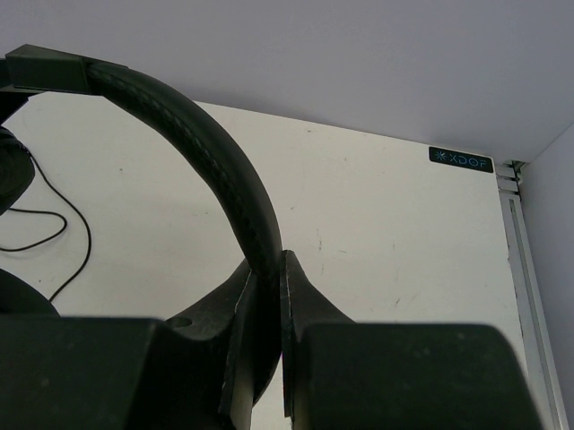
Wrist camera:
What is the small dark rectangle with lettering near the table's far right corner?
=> It is a label or sticker that appears to read "XDOF".
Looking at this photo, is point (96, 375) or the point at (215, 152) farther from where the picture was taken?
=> the point at (215, 152)
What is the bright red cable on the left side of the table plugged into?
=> The cable is black, not red, and no plug is visible.
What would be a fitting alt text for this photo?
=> A wrist-camera view of dark gripper parts over a mostly bare, pale tabletop beside plain walls.
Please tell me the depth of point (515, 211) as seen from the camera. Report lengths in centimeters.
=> 57 cm
